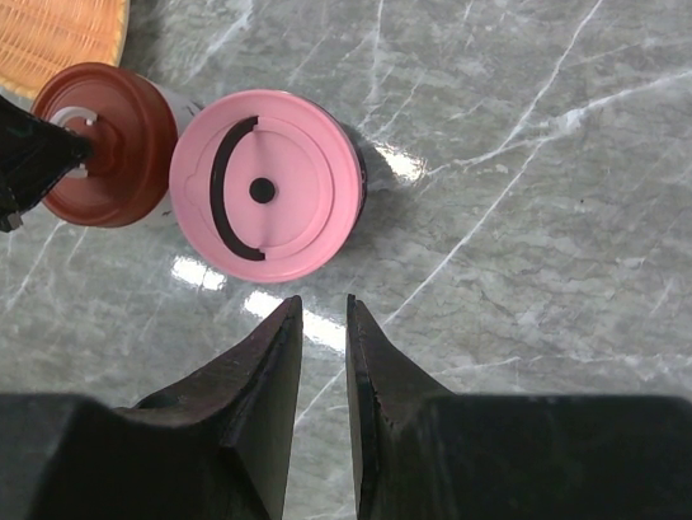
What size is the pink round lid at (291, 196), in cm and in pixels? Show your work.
True size ≈ 12.1 cm
Edge pixels: (177, 148), (353, 223)
Size in the image = √((353 − 177)² + (223 − 148)²) = 191 px
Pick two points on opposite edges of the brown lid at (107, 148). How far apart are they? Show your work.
True size ≈ 11.2 cm
Edge pixels: (96, 64), (118, 227)
Size in the image = √((118 − 96)² + (227 − 64)²) = 164 px
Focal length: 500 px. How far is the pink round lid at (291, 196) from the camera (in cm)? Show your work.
Depth = focal length × true size / size in the image = 500 × 12.1 / 191 = 31.7 cm
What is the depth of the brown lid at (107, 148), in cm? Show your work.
Depth = focal length × true size / size in the image = 500 × 11.2 / 164 = 34.1 cm
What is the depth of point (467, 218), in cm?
36.0
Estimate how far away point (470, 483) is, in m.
0.03
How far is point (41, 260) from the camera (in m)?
0.47
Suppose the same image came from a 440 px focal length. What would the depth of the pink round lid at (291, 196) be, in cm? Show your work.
Depth = focal length × true size / size in the image = 440 × 12.1 / 191 = 27.9 cm
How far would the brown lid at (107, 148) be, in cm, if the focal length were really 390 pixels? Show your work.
Depth = focal length × true size / size in the image = 390 × 11.2 / 164 = 26.6 cm
